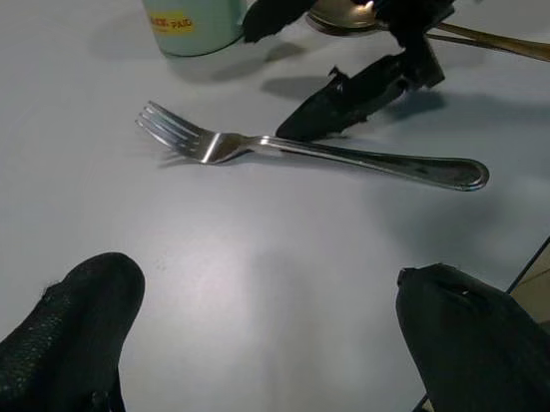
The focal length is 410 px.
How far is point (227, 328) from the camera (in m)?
0.182
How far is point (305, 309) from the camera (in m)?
0.181
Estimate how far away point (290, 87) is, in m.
0.266
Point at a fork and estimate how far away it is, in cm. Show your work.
Location: (310, 150)
Edge pixels: (139, 126), (481, 187)
Size in pixels = sqrt((481 - 139)^2 + (187 - 126)^2) = 347 px
Physical size: about 20.3 cm
Depth = focal length * physical size / size in pixels = 410 * 20.3 / 347 = 24.0 cm
